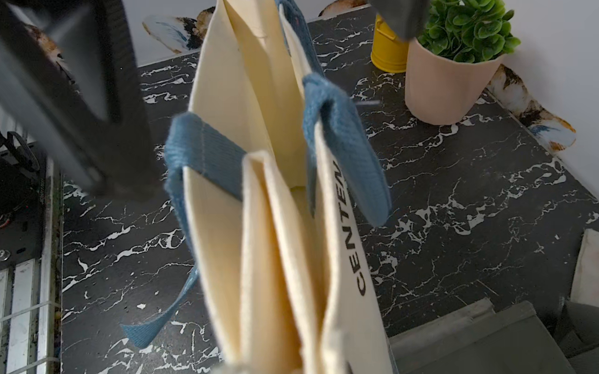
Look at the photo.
Is the potted plant at <454, 77> less than 100 centimeters from the camera? (yes/no)
Answer: yes
What's the range from the camera to the spot at <4, 339>? Use centimeters. Leave out the unit.
Answer: 38.2
depth check: the spot at <12, 238> beyond the spot at <571, 287>? (yes/no)
Answer: yes
